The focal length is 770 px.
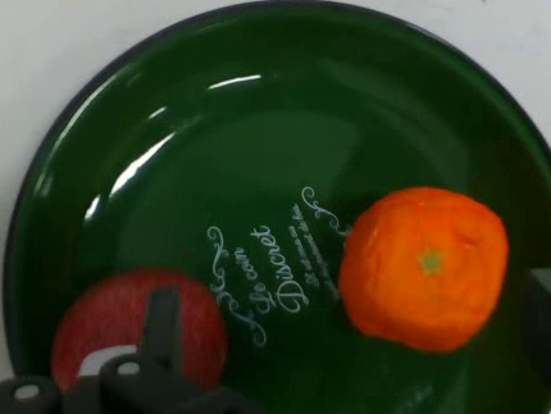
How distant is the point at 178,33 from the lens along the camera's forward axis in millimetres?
322

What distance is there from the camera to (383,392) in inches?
12.62

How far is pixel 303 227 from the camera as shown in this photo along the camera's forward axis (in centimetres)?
33.4

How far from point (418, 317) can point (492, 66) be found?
0.132m

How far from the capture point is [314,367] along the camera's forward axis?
1.057 ft

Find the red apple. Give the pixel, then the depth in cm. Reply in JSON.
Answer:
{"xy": [121, 317], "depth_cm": 26.9}

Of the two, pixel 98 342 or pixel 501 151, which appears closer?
pixel 98 342

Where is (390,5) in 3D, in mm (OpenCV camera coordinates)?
(52, -91, 358)

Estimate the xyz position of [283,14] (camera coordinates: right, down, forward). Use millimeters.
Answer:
(3, -80, 325)

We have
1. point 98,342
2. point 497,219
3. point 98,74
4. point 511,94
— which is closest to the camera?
point 98,342

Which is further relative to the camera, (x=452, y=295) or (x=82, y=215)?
(x=82, y=215)

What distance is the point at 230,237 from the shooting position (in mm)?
332

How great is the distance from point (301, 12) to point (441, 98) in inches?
2.68

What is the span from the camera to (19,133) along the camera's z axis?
1.137 feet

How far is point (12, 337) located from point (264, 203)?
4.62 inches

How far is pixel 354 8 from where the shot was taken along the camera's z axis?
326 mm

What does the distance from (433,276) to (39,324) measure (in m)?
0.153

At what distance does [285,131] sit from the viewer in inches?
13.37
